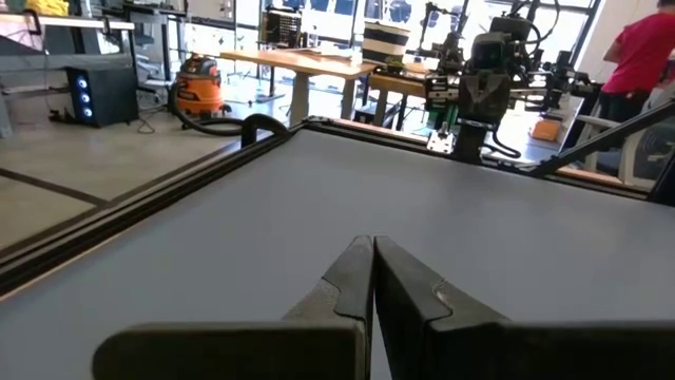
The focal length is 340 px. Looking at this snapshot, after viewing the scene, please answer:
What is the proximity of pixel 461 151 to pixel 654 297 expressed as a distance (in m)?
0.405

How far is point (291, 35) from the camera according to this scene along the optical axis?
3260 mm

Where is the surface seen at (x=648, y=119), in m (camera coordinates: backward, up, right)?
(-0.660, 0.145, 0.601)

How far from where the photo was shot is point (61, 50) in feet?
8.067

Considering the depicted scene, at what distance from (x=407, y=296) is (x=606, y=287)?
0.490m

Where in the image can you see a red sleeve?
(628,38)

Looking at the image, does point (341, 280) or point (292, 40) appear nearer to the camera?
point (341, 280)

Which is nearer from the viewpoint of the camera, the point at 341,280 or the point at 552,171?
the point at 341,280

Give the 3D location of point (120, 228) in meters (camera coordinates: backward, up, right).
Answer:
(-0.391, -0.040, -0.254)

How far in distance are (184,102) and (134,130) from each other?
0.451m

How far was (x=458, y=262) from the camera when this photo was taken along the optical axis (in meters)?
0.433

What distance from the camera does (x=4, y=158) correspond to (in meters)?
1.934

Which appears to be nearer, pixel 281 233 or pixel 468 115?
pixel 281 233

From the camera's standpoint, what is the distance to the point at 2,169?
183.3 centimetres

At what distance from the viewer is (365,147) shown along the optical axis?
0.812m

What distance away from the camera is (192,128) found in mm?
2725

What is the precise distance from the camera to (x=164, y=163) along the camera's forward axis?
86.92 inches

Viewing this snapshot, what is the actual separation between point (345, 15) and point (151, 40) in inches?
80.28
